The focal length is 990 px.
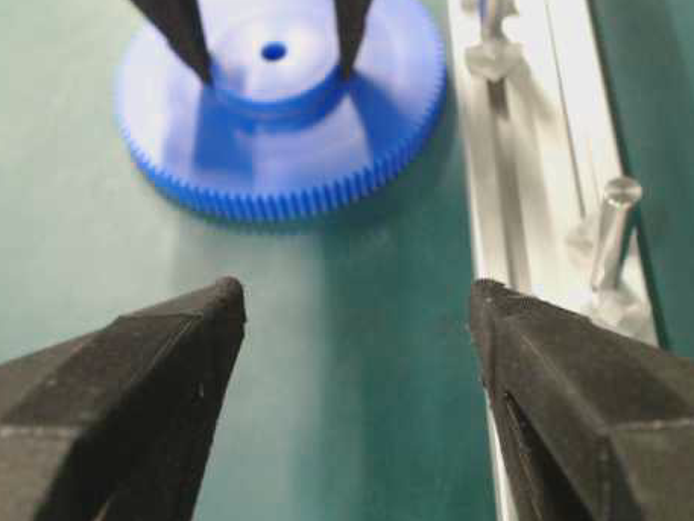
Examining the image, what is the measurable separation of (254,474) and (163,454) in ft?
0.75

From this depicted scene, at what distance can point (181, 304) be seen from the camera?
13.6 centimetres

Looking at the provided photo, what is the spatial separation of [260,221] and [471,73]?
0.352ft

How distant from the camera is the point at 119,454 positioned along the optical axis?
0.10 meters

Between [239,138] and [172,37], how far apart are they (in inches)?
2.01

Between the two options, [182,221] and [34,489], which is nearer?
[34,489]

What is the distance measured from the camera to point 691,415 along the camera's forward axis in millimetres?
91

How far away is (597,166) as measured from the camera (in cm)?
38.0

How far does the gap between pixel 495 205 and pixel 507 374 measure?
250mm

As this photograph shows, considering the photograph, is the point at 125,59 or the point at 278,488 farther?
the point at 125,59

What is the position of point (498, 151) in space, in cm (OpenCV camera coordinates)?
(6.0, -4.3, 39.2)

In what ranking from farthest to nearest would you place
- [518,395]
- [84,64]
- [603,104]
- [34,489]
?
[84,64], [603,104], [518,395], [34,489]

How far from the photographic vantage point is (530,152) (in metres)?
0.39

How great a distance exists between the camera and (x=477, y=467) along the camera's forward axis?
0.34 m

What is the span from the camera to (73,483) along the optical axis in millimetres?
86

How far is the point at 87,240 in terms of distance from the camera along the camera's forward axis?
1.370 feet

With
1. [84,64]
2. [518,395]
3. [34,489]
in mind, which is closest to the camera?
[34,489]

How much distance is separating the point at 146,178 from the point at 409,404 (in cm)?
16.0

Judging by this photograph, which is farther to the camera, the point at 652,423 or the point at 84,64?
the point at 84,64

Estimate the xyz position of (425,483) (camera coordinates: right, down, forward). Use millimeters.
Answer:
(27, 77, 341)

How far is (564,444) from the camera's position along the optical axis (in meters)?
0.11

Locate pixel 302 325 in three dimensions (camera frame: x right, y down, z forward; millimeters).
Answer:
(-17, 25, 383)
